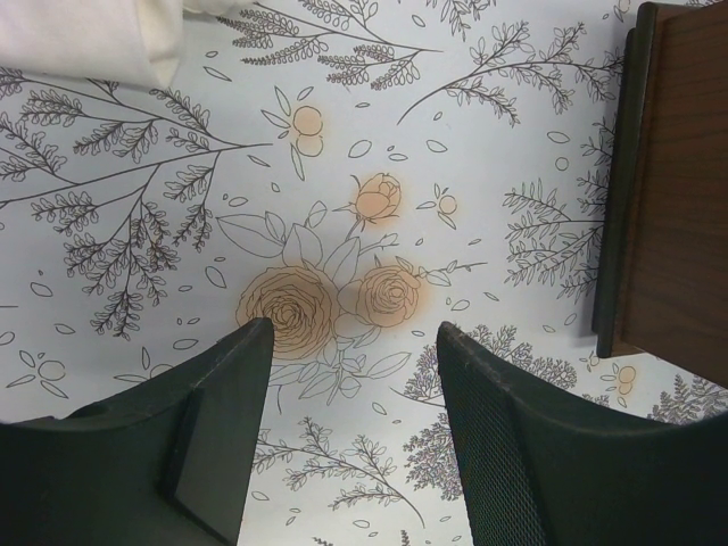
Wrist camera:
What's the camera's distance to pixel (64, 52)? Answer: Around 0.123 m.
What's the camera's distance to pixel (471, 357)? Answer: Around 0.107 m.
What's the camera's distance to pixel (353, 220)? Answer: Around 0.171 m.
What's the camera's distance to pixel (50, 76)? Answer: Around 0.136 m.
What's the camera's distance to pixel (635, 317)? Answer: Around 0.191 m.
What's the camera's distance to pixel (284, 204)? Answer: Around 0.163 m.
